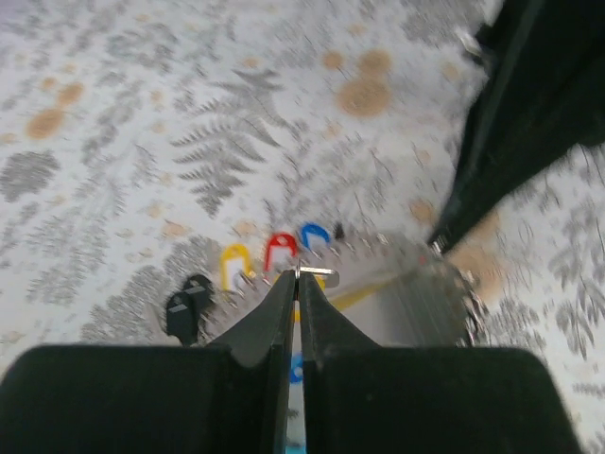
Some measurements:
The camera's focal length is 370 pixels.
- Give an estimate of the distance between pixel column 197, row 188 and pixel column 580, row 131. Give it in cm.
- It's about 26 centimeters.
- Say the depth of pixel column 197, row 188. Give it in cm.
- Somewhere near 30 centimeters.
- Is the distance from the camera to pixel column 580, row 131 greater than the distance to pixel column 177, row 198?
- no
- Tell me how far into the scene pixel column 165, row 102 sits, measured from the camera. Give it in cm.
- Its depth is about 35 centimeters.
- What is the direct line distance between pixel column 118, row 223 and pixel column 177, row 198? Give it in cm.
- About 5 centimeters apart.
